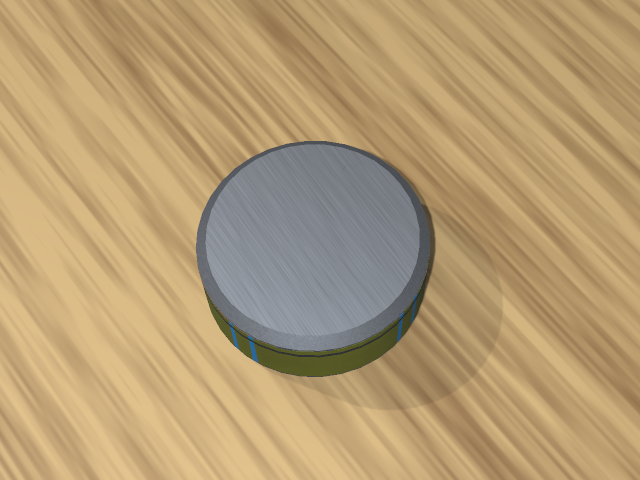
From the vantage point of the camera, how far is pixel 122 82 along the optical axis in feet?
1.54

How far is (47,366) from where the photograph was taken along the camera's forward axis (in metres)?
0.41

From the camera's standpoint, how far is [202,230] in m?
0.40

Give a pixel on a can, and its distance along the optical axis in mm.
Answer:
(313,257), 390 mm

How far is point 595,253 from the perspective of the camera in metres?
0.43

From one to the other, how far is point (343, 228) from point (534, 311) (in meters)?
0.08

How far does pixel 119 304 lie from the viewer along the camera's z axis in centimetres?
42.2

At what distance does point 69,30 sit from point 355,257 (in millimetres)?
182

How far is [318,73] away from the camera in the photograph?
0.47m

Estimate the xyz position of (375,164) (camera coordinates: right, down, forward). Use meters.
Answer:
(0.021, -0.028, 0.407)

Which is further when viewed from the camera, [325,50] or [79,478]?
[325,50]

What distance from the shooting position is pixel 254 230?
0.40m

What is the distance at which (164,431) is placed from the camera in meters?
0.40

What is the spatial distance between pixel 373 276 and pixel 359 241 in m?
0.01

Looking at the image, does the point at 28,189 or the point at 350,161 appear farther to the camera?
the point at 28,189

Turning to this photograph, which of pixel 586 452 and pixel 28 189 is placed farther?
pixel 28 189

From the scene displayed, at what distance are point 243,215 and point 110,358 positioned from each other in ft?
0.25

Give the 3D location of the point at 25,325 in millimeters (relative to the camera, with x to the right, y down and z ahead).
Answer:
(-112, 33, 419)
